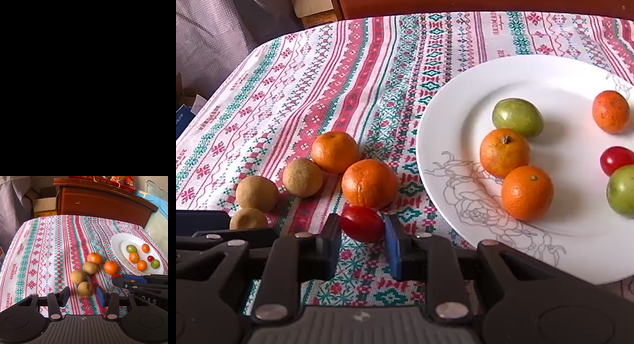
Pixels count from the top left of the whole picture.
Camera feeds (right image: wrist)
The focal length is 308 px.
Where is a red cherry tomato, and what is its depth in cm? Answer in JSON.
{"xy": [362, 224], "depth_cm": 16.3}
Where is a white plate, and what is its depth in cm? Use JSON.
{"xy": [464, 87], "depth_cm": 23.4}
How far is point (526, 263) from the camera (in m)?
0.072
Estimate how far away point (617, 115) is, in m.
0.155
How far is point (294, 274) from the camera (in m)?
0.073
